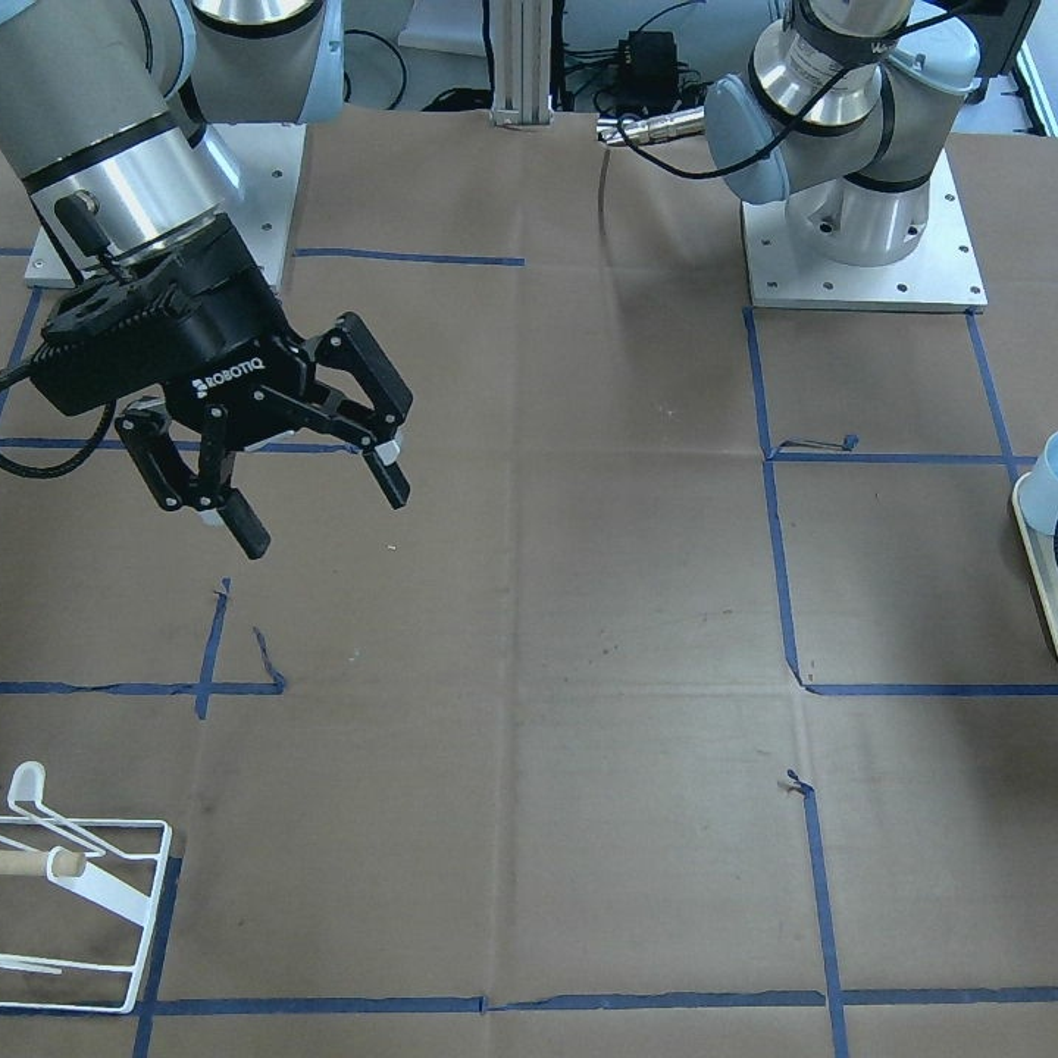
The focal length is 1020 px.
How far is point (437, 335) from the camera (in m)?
1.03
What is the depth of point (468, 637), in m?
0.88
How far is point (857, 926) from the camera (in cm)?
77.2
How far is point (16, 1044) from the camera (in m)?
0.71
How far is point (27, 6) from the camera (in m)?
0.42
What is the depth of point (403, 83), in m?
2.28
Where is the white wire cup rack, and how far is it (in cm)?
(21, 905), 74.7 cm
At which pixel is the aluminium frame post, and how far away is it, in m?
(522, 28), 1.088 m
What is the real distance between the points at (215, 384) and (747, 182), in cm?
58.6
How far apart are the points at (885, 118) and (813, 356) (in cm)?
23.2
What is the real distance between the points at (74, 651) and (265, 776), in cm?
20.5
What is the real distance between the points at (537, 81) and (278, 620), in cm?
67.4
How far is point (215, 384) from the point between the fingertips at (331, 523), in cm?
9.9
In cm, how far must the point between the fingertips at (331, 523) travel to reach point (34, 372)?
17.5
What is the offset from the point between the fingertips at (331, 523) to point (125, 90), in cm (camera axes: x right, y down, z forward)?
-6.0, -19.1, -12.3
